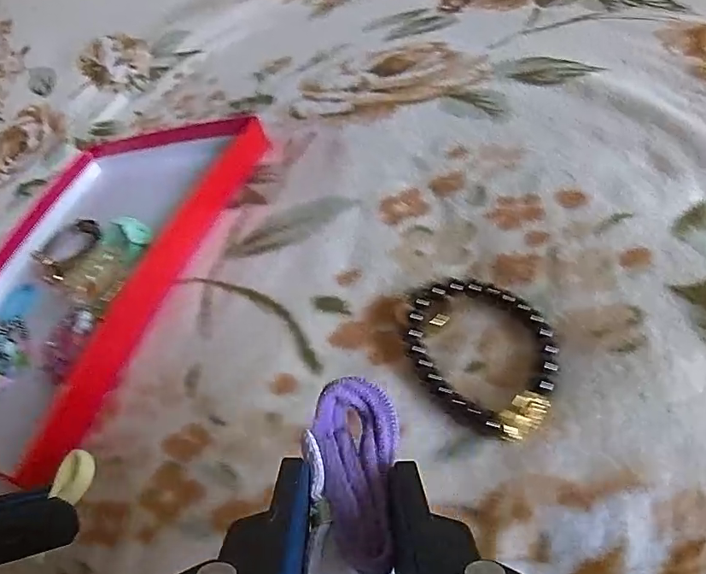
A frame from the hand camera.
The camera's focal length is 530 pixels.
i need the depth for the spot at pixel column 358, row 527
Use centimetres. The range from the camera to the spot at pixel column 358, row 527 is 11.0 centimetres.
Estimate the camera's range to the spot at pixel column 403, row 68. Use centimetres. The distance from the camera to the spot at pixel column 403, row 68 is 36.7 centimetres.
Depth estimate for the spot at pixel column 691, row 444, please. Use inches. From the viewpoint of this photo, the spot at pixel column 691, row 444 is 5.3 inches away.
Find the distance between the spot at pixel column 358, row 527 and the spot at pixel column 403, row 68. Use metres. The 3D distance between the spot at pixel column 358, row 527 and the spot at pixel column 403, row 68 comes to 0.338 metres.
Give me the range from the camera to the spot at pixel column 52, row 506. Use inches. The camera is separated from the spot at pixel column 52, row 506 by 6.1 inches.
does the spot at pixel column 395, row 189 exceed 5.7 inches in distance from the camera yes
